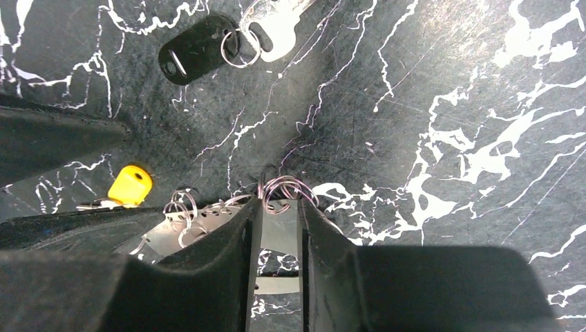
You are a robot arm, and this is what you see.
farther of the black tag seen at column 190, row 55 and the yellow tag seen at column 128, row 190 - The yellow tag.
